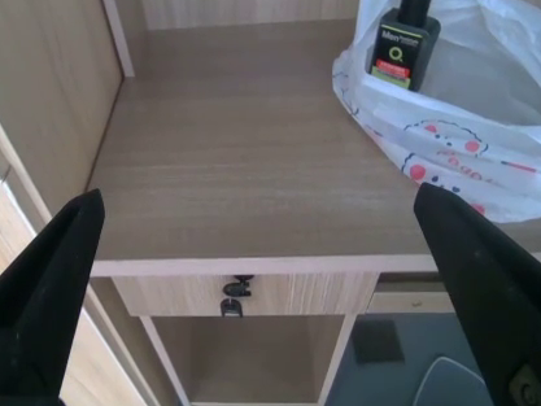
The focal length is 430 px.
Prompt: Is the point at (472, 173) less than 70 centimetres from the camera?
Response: yes

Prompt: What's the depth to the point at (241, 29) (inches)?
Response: 27.1 inches

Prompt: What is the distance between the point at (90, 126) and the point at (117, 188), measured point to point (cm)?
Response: 8.6 centimetres

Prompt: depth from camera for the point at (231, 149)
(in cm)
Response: 50.6 centimetres

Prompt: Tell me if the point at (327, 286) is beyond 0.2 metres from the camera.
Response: yes

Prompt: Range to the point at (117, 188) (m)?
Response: 0.461 metres

